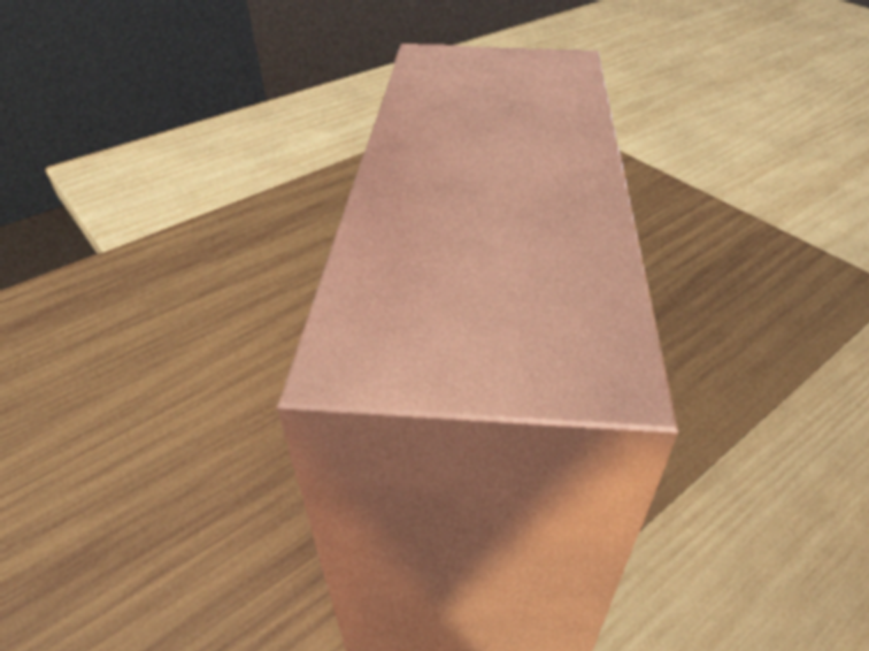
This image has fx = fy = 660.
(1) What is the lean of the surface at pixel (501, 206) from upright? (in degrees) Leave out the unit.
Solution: 90
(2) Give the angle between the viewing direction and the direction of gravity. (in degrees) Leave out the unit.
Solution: 47
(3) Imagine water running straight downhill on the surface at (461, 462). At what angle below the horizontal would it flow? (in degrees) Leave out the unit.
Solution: 90
